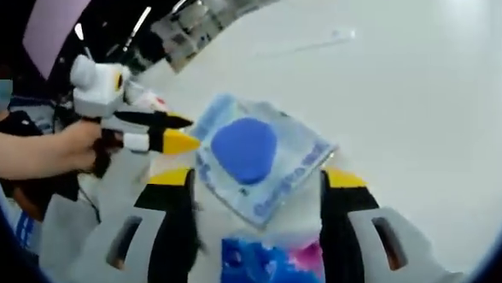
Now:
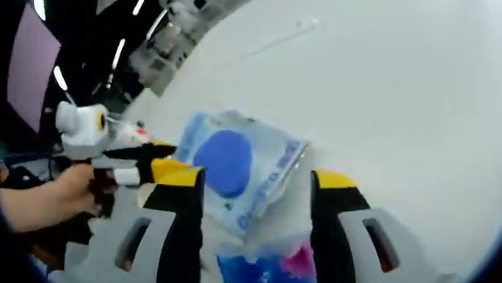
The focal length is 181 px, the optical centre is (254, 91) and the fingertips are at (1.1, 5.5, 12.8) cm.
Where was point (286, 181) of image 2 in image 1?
[311, 177]
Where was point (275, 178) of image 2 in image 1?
[301, 173]
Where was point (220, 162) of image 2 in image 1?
[241, 148]
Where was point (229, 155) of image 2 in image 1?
[252, 143]
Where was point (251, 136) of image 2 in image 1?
[278, 129]
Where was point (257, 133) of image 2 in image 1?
[285, 128]
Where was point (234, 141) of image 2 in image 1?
[259, 130]
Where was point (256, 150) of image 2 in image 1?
[282, 143]
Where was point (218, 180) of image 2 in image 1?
[236, 166]
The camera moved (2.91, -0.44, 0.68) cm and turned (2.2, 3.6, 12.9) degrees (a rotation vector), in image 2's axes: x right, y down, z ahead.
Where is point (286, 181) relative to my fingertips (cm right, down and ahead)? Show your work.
In image 1: (311, 177)
Lens distortion: too large to triangulate
Estimated depth ≈ 13.4 cm
Right of the camera ≈ 2.6 cm
Down from the camera ≈ 7.4 cm
From the fingertips = (right, down, depth) − fingertips = (2.6, 7.4, 13.4) − (1.1, 5.5, 12.8) = (1.5, 1.9, 0.6) cm
Is that point where the fingertips would close? no
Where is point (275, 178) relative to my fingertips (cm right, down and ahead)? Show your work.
In image 1: (301, 173)
Lens distortion: too large to triangulate
Estimated depth ≈ 13.5 cm
Right of the camera ≈ 1.7 cm
Down from the camera ≈ 7.1 cm
From the fingertips = (right, down, depth) − fingertips = (1.7, 7.1, 13.5) − (1.1, 5.5, 12.8) = (0.6, 1.6, 0.7) cm
Is that point where the fingertips would close? maybe
